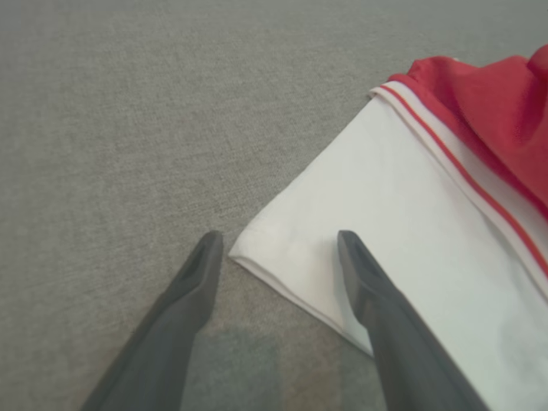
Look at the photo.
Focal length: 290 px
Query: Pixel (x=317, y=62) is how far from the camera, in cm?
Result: That's 17.5 cm.
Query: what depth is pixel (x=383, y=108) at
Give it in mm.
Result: 153 mm.
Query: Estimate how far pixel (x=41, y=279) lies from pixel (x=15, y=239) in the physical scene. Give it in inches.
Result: They're about 0.7 in apart.
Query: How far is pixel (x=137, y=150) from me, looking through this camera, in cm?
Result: It's about 11.6 cm away.
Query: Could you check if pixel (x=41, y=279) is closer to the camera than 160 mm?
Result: Yes
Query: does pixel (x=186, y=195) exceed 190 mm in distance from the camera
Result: No
